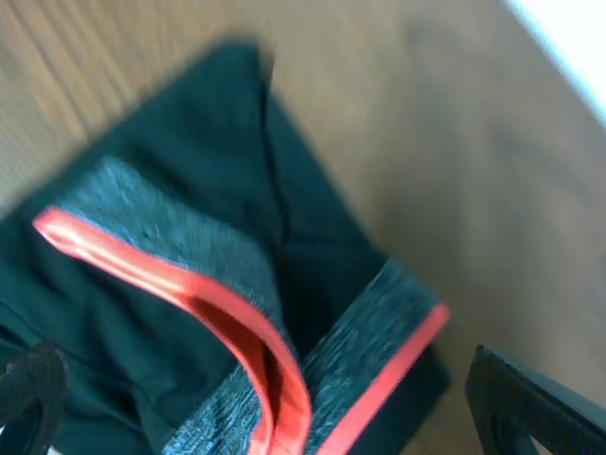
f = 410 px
Check the distance from my fingertips to the black fabric at pixel (211, 140). [centimeters] Answer in JSON.

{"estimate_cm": 18}

